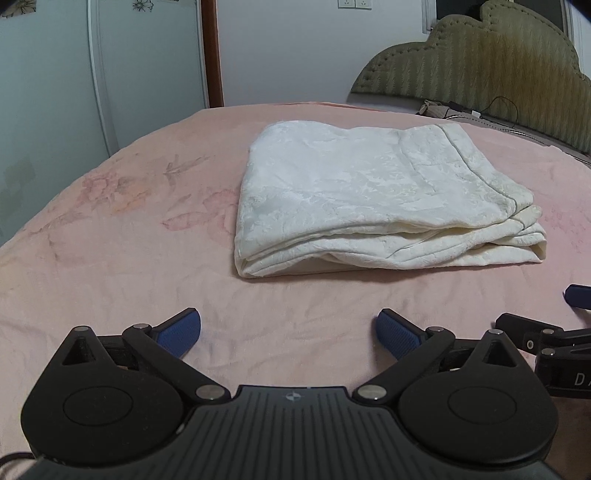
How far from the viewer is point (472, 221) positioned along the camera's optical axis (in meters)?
0.17

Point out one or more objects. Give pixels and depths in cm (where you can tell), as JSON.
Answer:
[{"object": "pink bed", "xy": [110, 221], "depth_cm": 23.3}, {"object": "white pants", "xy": [384, 200]}]

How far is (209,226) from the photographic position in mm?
221

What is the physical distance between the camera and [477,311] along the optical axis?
145 mm

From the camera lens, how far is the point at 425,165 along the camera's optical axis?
25.1 centimetres

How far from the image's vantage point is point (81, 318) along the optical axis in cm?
14.1

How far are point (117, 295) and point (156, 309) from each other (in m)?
0.04

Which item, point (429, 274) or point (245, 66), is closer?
point (429, 274)

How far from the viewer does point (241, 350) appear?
0.14 meters

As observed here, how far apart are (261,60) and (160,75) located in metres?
0.58

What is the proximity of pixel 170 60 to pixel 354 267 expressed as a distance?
1.30 m

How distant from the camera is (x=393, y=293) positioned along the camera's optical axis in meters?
0.16

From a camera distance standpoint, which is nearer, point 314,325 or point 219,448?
point 219,448

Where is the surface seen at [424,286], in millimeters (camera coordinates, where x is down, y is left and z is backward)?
(24, -85, -163)

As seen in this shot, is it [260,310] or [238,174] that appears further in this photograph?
[238,174]

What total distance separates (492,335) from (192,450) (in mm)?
102

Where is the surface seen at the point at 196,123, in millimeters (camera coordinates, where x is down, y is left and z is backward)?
(-259, 200, -503)

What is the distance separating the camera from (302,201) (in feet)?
0.56
